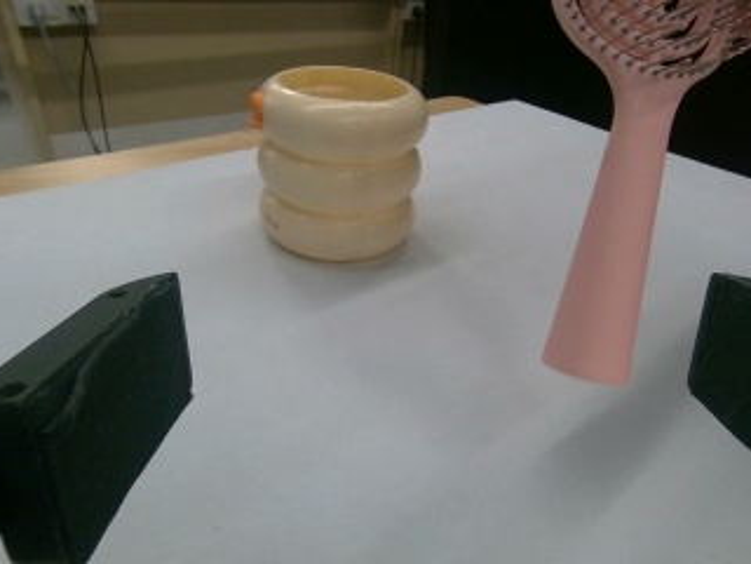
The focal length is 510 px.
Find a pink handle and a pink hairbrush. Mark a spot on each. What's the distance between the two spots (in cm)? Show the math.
Pink handle: pixel (594, 330), depth: about 18.5 cm
Pink hairbrush: pixel (655, 41), depth: about 17.0 cm
Difference across the image: about 9.9 cm
Depth difference = 18.5 - 17.0 = 1.5 cm
Straight-line distance = sqrt(difference across the image^2 + depth difference^2) = sqrt(9.9^2 + 1.5^2) = 10.0 cm
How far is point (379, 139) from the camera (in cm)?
27.5
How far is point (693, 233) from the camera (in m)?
0.40
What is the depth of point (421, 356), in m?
0.26
